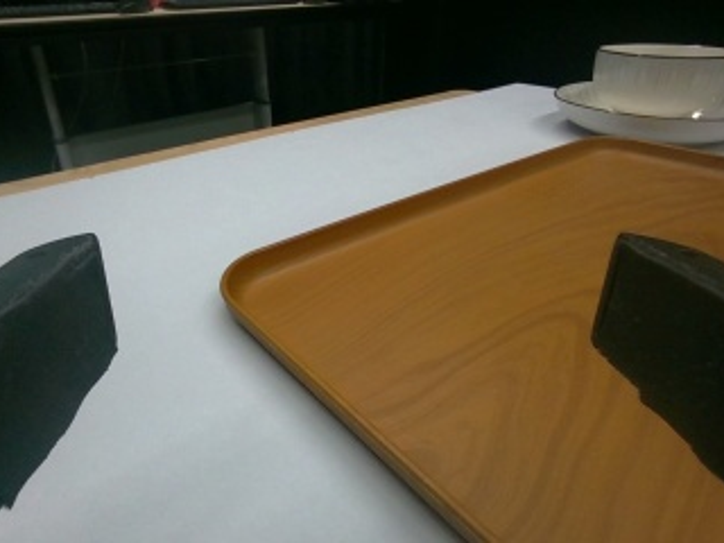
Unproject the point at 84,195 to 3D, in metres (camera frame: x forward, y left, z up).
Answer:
(0.347, 0.206, 0.056)

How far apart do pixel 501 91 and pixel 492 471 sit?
0.634 metres

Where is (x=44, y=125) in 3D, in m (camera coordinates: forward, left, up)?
(1.485, 1.018, 0.468)

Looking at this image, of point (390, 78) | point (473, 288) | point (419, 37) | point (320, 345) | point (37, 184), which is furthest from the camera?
point (390, 78)

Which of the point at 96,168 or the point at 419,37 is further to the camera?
the point at 419,37

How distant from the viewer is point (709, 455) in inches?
2.88

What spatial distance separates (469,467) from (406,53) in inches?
60.14

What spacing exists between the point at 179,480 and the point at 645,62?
0.494 meters

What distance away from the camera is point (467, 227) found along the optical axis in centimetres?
30.2

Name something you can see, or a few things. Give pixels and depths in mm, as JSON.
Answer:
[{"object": "tray", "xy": [521, 315], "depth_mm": 224}]

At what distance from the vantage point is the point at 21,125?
146.7cm

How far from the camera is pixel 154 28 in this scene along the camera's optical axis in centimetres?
109.0

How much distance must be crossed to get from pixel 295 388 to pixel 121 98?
1.663m

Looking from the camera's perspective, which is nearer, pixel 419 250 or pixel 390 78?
pixel 419 250

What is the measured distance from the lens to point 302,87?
1.632m

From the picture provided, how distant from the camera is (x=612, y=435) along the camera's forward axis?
166 mm

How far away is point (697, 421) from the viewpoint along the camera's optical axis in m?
0.076

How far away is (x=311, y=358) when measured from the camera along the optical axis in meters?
0.195
